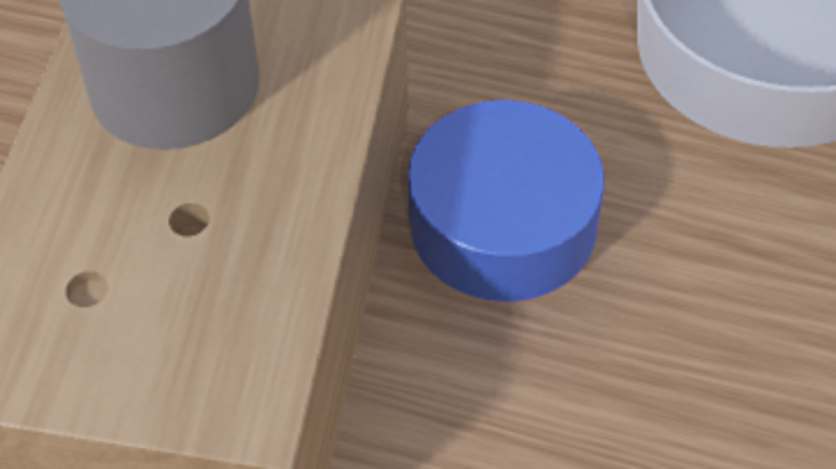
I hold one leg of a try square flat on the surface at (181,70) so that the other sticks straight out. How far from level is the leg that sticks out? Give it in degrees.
0
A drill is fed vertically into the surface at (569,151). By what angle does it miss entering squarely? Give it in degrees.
0
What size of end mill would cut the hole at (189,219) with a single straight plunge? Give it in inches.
0.4
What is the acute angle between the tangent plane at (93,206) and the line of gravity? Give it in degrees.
90
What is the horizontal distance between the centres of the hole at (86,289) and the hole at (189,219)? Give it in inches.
1.2
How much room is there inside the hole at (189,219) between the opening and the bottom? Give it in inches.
0.4
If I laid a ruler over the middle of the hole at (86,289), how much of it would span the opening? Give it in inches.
0.4
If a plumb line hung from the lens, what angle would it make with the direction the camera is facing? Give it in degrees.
35
